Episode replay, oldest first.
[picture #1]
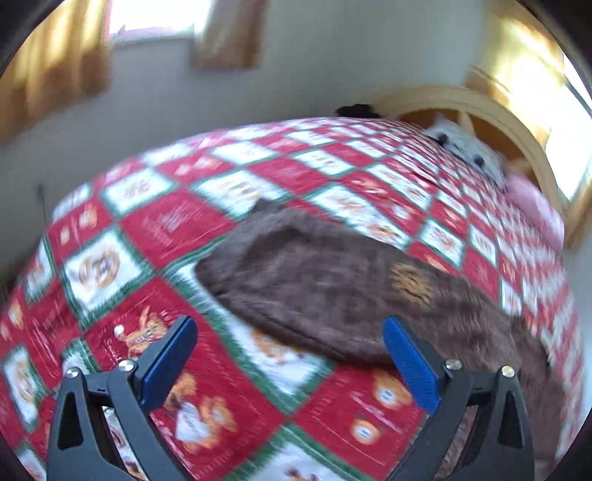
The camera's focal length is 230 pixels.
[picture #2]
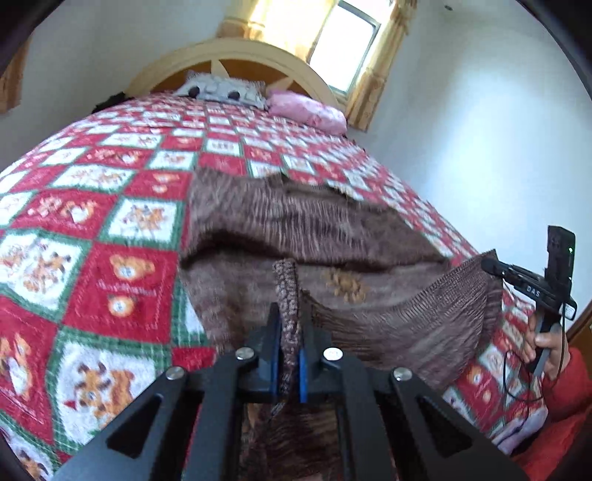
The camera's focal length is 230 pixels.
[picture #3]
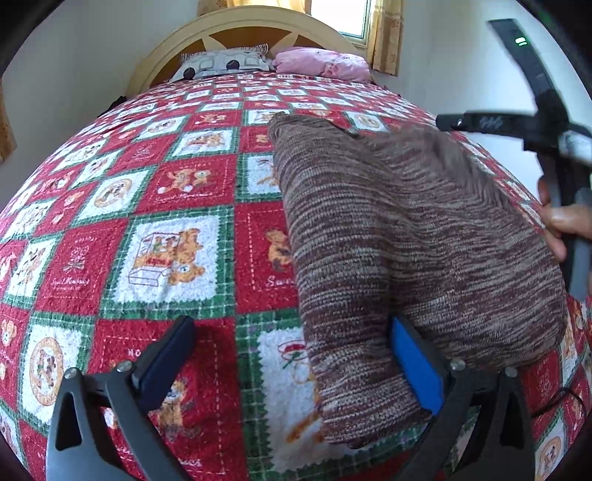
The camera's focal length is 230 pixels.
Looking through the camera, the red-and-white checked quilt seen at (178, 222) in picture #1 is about 21 cm away.
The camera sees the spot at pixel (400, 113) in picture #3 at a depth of 52 cm.
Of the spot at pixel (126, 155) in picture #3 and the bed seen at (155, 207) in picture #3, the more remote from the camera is the spot at pixel (126, 155) in picture #3.
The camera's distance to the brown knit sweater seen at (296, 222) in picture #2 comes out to 29 cm.
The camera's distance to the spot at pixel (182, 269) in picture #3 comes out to 13 cm.
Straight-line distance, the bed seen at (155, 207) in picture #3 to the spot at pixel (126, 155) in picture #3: 18 cm.
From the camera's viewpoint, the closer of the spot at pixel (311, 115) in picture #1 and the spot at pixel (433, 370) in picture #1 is the spot at pixel (433, 370) in picture #1.
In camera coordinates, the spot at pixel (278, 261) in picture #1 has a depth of 20 cm.
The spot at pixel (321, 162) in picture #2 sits 63 cm from the camera.
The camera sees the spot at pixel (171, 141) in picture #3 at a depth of 26 cm.
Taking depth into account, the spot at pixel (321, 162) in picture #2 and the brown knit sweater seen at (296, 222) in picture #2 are 42 cm apart.
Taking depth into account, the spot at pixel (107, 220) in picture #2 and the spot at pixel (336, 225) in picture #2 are 30 cm apart.
